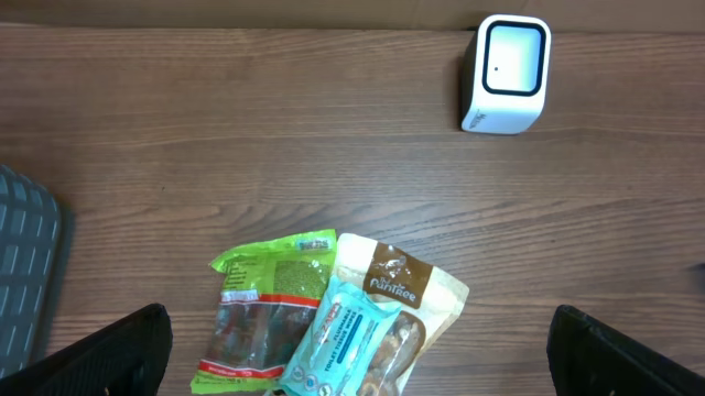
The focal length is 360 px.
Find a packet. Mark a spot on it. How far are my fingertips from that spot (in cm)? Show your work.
Where the fingertips would meet: pixel (350, 325), depth ≈ 9.5 cm
Packet: pixel (354, 320), depth ≈ 35.8 cm
Ahead = object depth − fingertip depth = 35.8 − 9.5 = 26.3 cm
Right of the fingertips ≈ 0.1 cm
Down from the fingertips ≈ 8.8 cm
Distance = √(ahead² + right² + down²) = √(26.3² + 0.1² + 8.8²) = 27.7 cm
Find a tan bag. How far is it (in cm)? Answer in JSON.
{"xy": [398, 278], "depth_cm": 41.1}
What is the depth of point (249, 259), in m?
0.39
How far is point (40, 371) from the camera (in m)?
0.06
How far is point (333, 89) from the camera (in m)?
0.48
